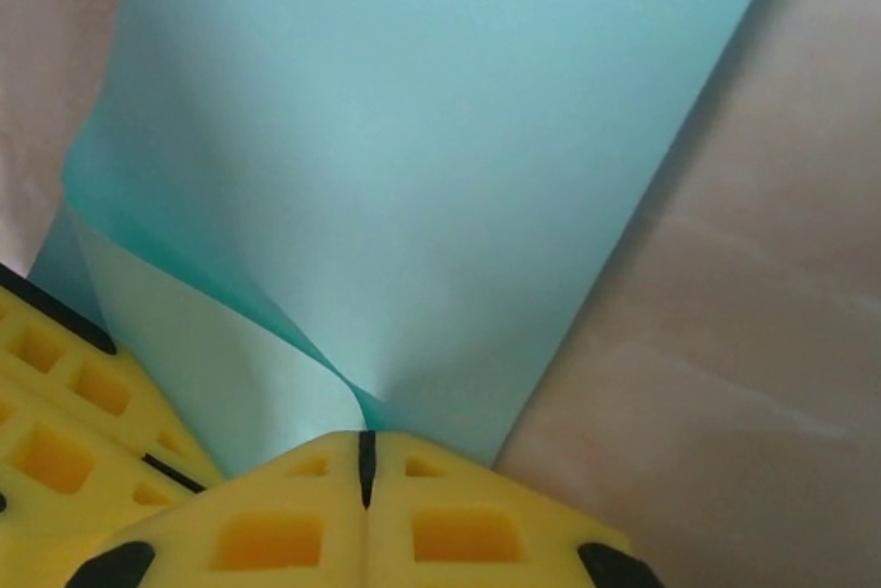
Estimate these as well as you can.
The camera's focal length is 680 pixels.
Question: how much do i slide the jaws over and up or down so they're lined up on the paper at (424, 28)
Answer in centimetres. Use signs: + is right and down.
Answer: [+0.7, -5.7]

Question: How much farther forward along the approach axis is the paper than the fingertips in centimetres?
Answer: 1.5

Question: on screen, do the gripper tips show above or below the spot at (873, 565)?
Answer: above

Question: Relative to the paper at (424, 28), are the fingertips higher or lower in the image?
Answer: lower

